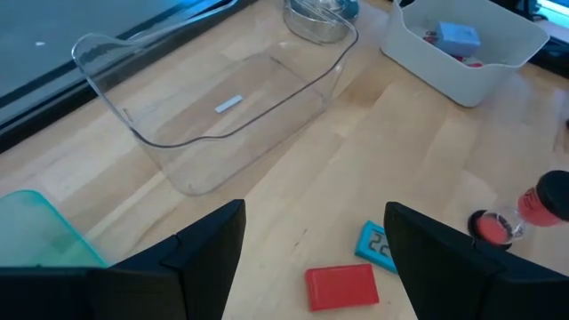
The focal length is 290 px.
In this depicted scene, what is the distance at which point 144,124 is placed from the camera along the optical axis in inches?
13.90

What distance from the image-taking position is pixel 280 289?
0.875 ft

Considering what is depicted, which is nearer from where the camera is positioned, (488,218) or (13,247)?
(13,247)

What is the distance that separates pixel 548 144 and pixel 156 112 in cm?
53.4

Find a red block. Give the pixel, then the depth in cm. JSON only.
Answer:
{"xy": [342, 286], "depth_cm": 25.8}

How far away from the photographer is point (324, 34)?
1.528 ft

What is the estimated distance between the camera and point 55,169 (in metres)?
0.31

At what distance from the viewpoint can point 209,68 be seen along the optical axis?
1.368ft

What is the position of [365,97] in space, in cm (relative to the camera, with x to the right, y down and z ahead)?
(11.4, -9.5, 41.6)

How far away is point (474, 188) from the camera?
13.71 inches

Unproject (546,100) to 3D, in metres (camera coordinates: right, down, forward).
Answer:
(0.412, -0.100, 0.452)

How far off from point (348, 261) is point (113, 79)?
1.211 feet

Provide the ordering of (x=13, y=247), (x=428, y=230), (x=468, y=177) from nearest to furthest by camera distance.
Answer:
(x=428, y=230)
(x=13, y=247)
(x=468, y=177)

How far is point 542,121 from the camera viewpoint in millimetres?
425

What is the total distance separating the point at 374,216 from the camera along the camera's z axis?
1.034 feet

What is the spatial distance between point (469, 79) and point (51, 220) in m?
0.51

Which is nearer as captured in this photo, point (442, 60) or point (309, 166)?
point (309, 166)

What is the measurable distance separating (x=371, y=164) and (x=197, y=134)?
21.5cm
